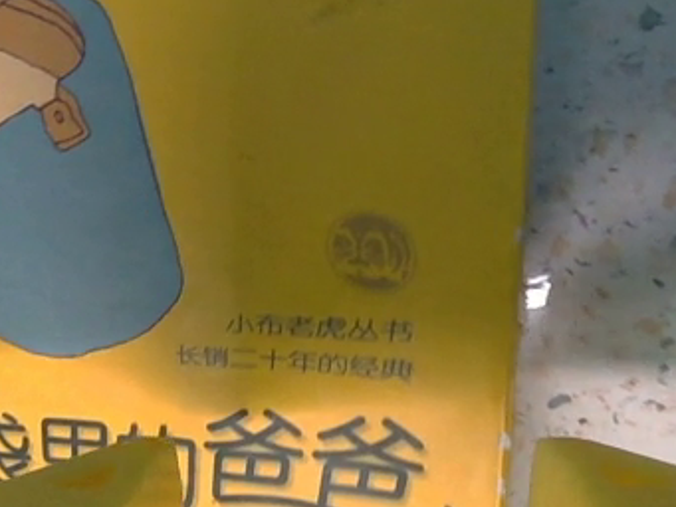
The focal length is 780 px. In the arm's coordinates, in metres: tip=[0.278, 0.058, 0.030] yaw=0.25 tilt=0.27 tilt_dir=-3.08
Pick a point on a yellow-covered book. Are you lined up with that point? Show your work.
Yellow-covered book: at (121, 10)
Going straight down, the gripper lands at: (370, 426)
Gap right in the picture ≈ -0.027 m
Gap up in the picture ≈ 0.052 m
Picture right, in the arm's axes = (cos(yaw), sin(yaw)) = (cos(0.25), sin(0.25)) = (0.969, 0.247)
Picture up, in the arm's axes = (-sin(yaw), cos(yaw)) = (-0.247, 0.969)
Move = gap right · picture right + gap up · picture up = -0.027 · (0.969, 0.247) + 0.052 · (-0.247, 0.969) = (-0.039, 0.044) m
Target = tip + move = (0.278, 0.058) + (-0.039, 0.044) = (0.239, 0.102) m
Distance to move = √((-0.039)² + 0.044²) = 0.059 m
Lined up (within 0.02 m)? 0.059 ≥ 0.02, so no
